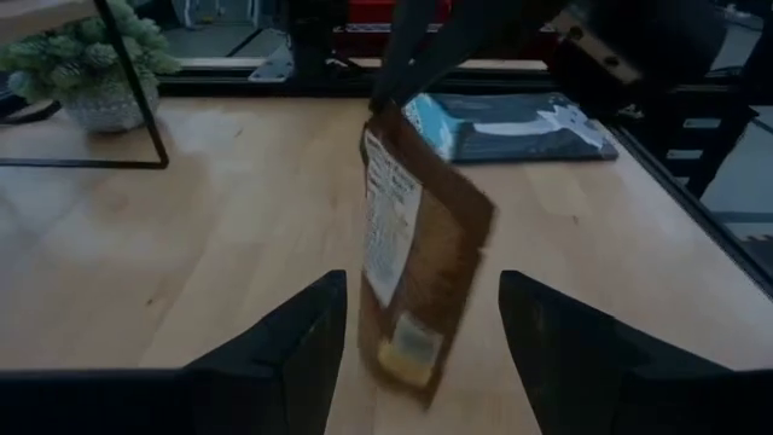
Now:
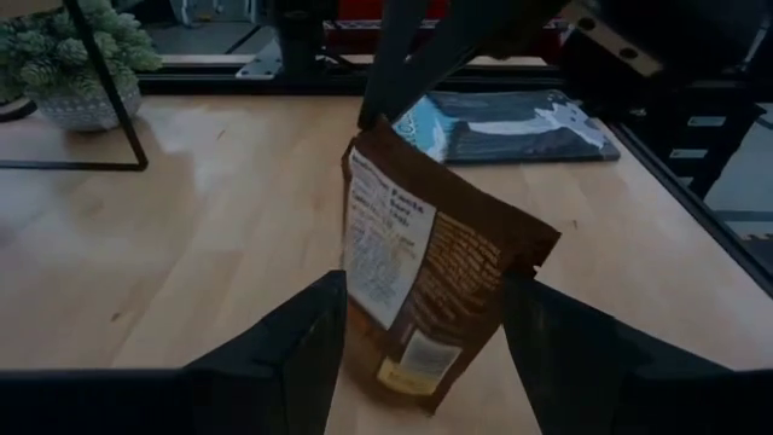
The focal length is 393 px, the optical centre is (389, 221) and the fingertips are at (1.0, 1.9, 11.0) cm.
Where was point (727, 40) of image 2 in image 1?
[697, 53]
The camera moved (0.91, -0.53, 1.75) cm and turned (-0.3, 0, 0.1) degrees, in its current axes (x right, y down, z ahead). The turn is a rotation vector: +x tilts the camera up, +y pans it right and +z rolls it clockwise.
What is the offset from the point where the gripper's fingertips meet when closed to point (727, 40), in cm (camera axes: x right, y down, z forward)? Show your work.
Same point in image 1: (697, 53)
Lens distortion: too large to triangulate
Depth by eye: about 12.3 cm
Right of the camera: about 10.7 cm
Down from the camera: about -5.8 cm
From the fingertips = (right, down, depth) - fingertips = (10.7, -5.8, 12.3) - (1.0, 1.9, 11.0) = (9.7, -7.7, 1.3) cm
If I closed now, would that point be between the fingertips? no
